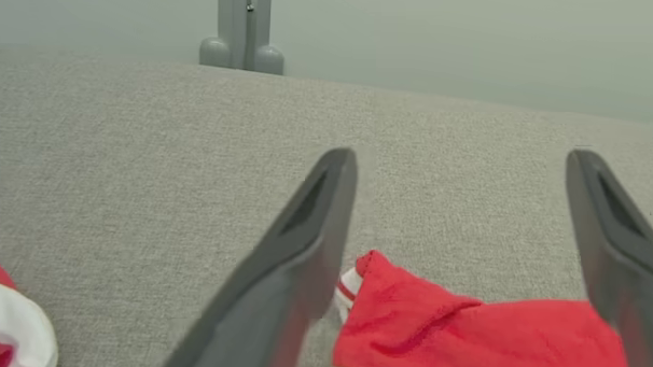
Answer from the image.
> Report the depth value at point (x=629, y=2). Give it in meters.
Its depth is about 0.603 meters.
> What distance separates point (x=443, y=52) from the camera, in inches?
Depth: 26.7 inches.
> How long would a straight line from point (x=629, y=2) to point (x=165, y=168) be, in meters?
Roughly 0.604 meters.
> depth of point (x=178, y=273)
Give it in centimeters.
About 25.4 centimeters from the camera.
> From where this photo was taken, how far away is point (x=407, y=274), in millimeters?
Roughly 209 millimeters.
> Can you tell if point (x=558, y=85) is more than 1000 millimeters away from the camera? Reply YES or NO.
NO
